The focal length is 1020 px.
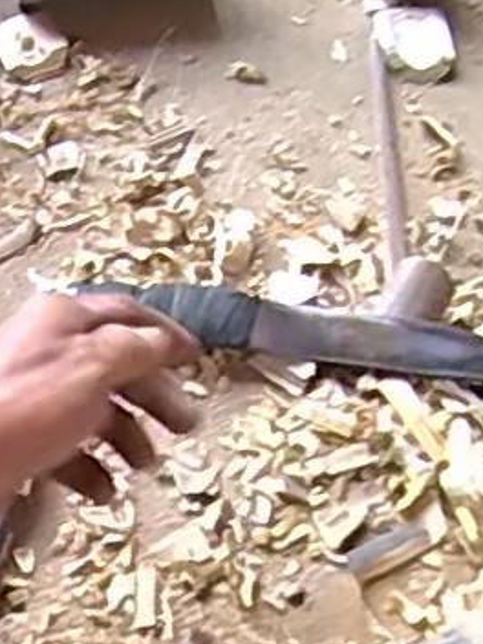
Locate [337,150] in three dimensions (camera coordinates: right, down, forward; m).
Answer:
(0.064, -0.114, 0.680)

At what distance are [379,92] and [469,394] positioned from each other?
0.22 metres

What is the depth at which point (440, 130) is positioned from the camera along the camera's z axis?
2.273 feet

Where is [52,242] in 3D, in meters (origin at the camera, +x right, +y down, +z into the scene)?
(-0.117, -0.049, 0.625)

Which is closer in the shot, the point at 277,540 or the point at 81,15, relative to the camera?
the point at 277,540

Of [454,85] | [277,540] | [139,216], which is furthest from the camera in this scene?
[454,85]

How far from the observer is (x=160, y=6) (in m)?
0.69

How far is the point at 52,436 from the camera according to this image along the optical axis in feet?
1.28

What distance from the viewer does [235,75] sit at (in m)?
0.69

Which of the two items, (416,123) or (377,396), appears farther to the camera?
(416,123)

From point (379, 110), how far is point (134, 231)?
19.4 centimetres

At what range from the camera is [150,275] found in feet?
2.04

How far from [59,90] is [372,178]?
0.22 meters

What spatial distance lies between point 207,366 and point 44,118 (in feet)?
0.67

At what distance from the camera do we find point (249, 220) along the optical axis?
642mm

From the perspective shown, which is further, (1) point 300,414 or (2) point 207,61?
(2) point 207,61

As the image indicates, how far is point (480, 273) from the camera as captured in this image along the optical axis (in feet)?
2.13

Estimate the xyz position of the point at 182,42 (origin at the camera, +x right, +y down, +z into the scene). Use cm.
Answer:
(-4.1, -19.5, 69.6)

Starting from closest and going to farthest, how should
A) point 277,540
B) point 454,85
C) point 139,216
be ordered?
point 277,540, point 139,216, point 454,85

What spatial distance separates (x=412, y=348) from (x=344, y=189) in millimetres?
120

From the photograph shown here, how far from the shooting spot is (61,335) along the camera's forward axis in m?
0.42

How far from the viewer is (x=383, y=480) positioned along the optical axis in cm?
58.1

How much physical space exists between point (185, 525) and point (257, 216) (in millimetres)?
200
